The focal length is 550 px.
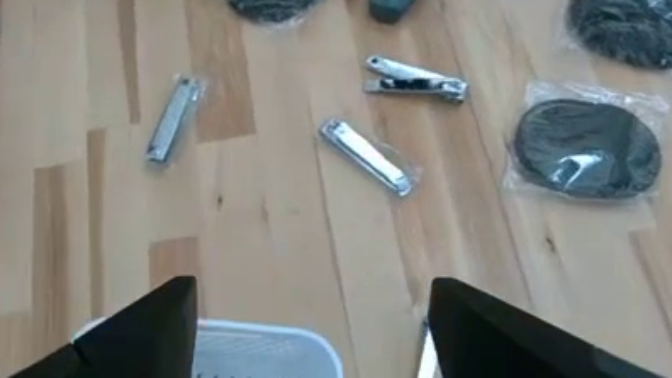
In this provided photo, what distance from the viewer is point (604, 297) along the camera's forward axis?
1.278ft

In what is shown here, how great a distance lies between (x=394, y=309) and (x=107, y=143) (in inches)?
10.00

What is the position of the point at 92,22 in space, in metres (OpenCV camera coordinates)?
(-0.214, -0.147, 0.464)

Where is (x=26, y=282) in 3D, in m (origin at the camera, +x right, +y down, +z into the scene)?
(-0.227, 0.068, 0.375)

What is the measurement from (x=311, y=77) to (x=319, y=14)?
0.063 metres

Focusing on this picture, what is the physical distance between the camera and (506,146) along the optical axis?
43.0cm

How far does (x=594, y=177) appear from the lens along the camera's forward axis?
1.366 feet

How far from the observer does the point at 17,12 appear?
18.38 inches

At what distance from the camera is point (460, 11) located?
18.78 inches

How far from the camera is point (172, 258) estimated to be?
38.7 centimetres

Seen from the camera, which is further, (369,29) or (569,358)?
(369,29)

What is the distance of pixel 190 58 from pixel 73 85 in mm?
101

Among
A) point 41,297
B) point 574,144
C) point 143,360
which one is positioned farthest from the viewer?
point 574,144

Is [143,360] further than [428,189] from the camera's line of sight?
No

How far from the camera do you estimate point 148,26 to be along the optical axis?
464 millimetres

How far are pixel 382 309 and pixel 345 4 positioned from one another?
259 mm

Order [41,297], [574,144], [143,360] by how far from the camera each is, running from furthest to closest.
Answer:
[574,144], [41,297], [143,360]

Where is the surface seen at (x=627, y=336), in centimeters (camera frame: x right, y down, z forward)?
(18.7, 9.6, 38.0)

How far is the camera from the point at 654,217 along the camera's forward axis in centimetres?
41.2

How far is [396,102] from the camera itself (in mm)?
442

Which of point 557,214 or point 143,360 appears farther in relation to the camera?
point 557,214

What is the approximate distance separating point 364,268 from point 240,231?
0.304ft

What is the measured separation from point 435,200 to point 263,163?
129 mm
